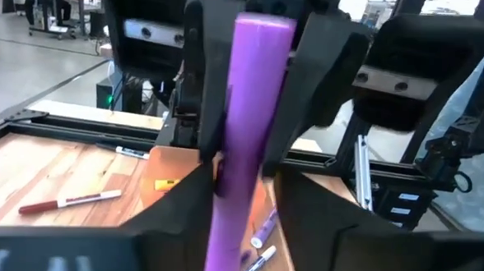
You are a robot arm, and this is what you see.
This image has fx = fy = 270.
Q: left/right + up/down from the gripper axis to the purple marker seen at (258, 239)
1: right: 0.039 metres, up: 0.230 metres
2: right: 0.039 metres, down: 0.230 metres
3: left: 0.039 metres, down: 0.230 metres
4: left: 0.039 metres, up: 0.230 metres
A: 2
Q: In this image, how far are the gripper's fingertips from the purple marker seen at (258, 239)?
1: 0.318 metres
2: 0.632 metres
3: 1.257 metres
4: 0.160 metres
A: 1
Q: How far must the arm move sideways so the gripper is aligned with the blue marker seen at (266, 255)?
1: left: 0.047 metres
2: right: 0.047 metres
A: 2
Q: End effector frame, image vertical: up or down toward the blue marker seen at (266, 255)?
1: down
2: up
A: 1
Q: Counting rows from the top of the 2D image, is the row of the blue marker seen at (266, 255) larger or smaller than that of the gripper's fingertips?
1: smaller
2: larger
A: 2
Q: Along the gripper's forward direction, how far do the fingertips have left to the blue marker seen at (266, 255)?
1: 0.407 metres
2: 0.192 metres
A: 2
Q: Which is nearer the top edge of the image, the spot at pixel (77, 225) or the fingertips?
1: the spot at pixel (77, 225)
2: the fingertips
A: 2
